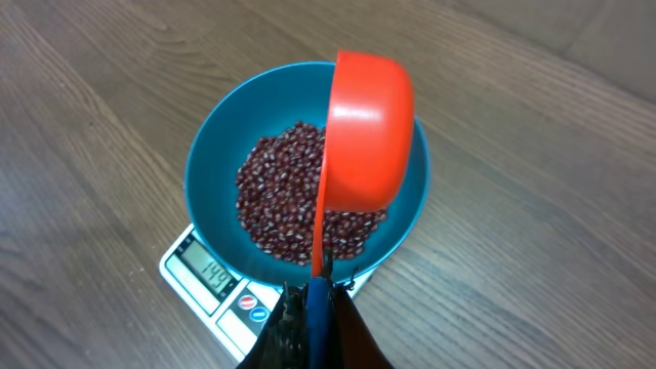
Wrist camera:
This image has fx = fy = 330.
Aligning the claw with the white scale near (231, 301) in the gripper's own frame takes 8.1 centimeters left and 13.7 centimeters down.
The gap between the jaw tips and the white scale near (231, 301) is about 21.3 centimeters.
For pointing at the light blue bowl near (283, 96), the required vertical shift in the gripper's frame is up.
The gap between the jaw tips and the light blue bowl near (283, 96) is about 21.3 centimeters.
